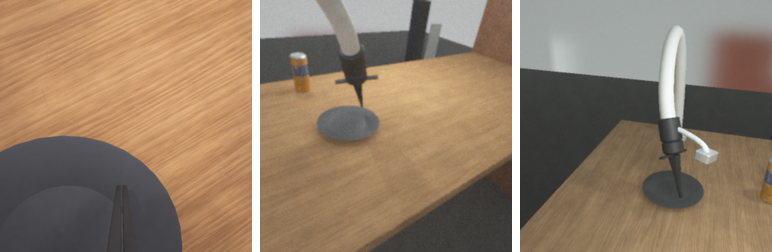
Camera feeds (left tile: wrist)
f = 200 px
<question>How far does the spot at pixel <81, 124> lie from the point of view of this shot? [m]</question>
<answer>~0.159 m</answer>
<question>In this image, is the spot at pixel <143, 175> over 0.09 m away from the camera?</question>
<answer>Yep</answer>
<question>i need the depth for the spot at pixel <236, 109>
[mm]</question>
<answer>~186 mm</answer>
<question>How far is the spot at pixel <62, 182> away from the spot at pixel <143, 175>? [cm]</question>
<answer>~6.4 cm</answer>
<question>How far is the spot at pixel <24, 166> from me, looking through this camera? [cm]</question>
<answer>~14.0 cm</answer>
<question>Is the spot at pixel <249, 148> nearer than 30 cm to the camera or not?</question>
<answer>Yep</answer>
